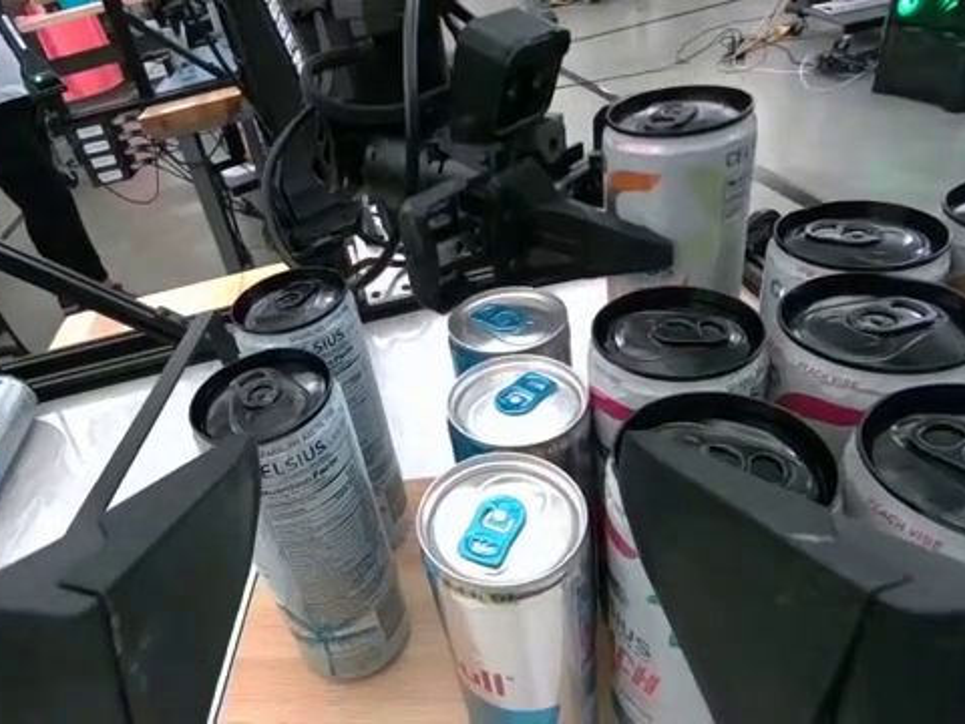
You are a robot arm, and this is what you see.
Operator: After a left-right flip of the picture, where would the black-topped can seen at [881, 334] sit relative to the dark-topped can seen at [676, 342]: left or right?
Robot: Left.
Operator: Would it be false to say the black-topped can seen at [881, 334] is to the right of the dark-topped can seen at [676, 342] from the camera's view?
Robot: No.
